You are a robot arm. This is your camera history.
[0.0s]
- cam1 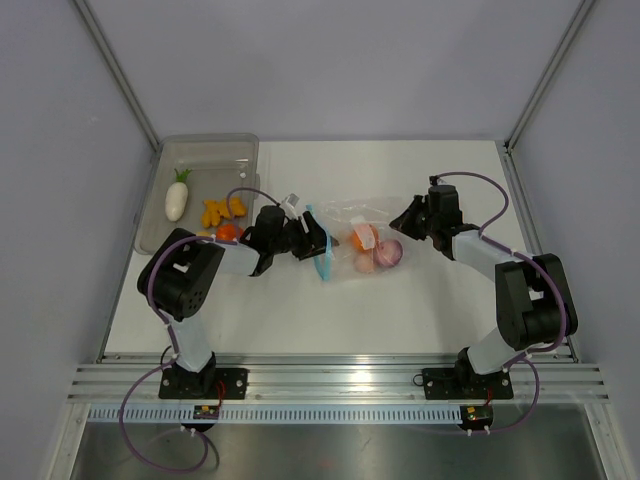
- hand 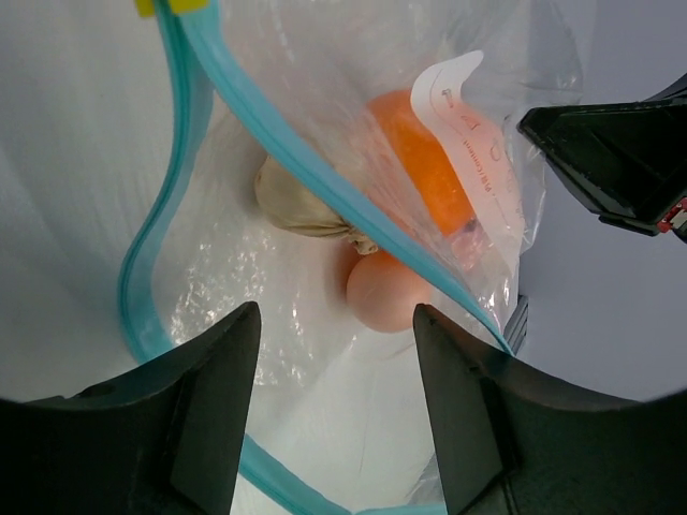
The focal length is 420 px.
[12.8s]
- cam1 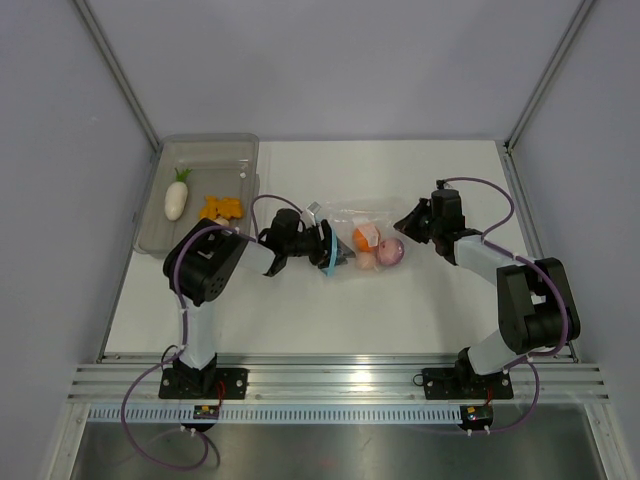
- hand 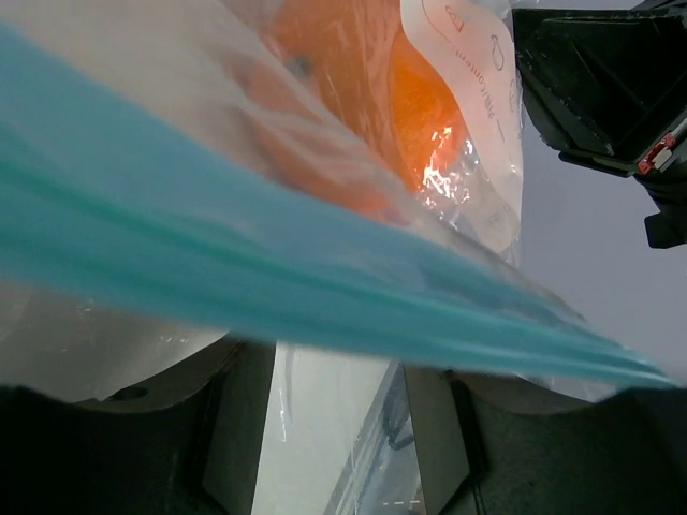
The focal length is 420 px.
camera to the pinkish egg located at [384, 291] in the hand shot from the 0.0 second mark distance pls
22.1 cm.
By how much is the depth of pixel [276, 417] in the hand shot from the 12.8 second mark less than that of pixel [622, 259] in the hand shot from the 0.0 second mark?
42.6 cm.
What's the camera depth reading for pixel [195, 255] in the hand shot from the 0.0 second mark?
15.5 cm.
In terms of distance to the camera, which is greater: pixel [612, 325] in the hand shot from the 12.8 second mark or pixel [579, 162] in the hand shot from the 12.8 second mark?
Pixel [612, 325] in the hand shot from the 12.8 second mark.
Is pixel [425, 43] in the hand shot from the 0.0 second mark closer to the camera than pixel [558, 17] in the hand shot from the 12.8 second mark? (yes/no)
No.
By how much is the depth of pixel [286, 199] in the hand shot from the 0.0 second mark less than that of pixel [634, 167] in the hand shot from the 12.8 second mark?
3.3 cm.
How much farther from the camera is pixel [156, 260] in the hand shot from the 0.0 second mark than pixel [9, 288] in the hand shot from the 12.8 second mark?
5.2 cm.
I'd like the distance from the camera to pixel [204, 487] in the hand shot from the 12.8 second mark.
7.1 cm.
